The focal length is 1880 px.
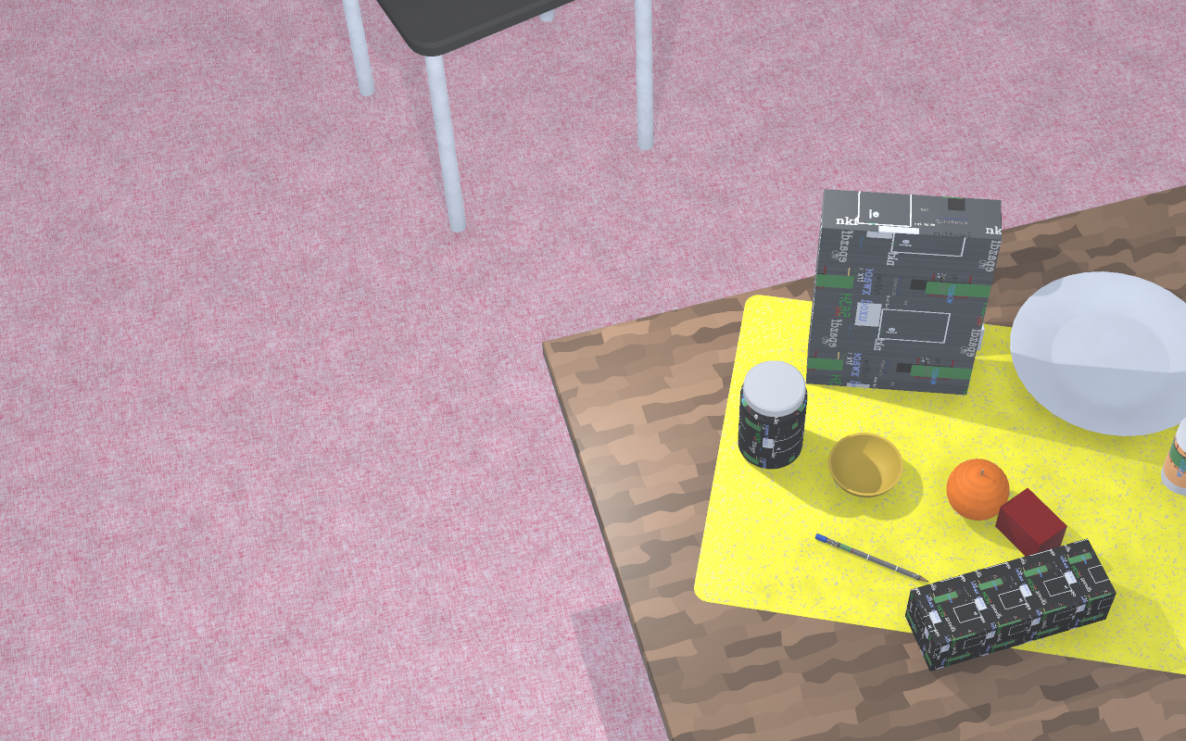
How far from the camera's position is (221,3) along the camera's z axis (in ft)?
11.964

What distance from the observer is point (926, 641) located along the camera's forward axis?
203.8 cm

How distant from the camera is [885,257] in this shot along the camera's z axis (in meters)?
2.067

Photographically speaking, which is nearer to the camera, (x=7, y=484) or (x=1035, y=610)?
(x=1035, y=610)

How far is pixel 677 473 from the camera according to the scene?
2.214 m

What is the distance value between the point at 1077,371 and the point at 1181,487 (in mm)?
197

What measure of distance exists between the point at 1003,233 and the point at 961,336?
29.1 centimetres

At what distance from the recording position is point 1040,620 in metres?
2.031

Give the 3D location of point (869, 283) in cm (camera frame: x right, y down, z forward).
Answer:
(31.1, -9.7, 210.9)

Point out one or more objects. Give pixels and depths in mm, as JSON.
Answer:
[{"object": "jar", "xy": [772, 414], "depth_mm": 2118}, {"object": "plate", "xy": [1104, 352], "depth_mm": 2288}]

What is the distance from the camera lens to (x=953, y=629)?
2014 millimetres

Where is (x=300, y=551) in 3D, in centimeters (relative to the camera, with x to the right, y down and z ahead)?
(-45.7, 28.3, 293.0)

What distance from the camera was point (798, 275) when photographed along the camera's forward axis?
3.212m

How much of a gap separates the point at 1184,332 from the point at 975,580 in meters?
0.477

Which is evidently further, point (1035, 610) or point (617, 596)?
point (617, 596)

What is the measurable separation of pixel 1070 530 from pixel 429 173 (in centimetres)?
157.9

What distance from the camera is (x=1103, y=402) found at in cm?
224.6
